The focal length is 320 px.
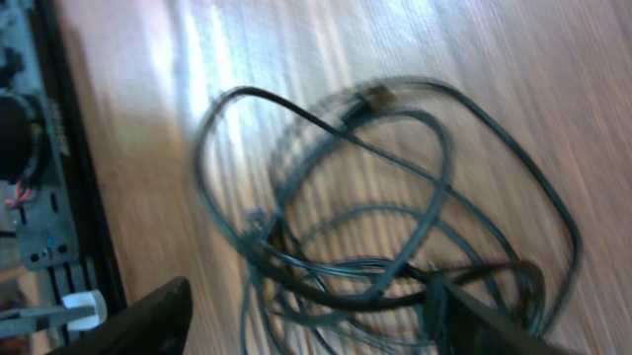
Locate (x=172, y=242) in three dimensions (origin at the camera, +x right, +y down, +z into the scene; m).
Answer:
(-0.102, 0.048, 0.232)

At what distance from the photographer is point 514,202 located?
0.511ft

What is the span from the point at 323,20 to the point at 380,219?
119 millimetres

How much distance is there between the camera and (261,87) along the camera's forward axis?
0.662 feet

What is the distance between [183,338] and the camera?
0.293ft

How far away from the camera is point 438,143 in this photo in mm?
167

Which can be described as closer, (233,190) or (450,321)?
(450,321)

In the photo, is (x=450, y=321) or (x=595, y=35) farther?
(x=595, y=35)

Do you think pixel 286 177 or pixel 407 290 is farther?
pixel 286 177

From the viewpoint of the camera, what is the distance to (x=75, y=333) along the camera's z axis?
24.0 centimetres

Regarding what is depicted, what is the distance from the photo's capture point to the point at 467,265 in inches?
6.46

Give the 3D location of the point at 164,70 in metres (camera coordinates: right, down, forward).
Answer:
(-0.107, -0.076, 0.229)

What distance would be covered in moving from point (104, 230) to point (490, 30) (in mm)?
295

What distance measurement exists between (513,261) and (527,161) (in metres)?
0.050

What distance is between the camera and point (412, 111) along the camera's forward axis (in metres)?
0.171

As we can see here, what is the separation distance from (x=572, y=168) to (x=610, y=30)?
6.2cm

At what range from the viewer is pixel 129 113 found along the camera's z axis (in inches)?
9.57

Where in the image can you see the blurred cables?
(345, 281)
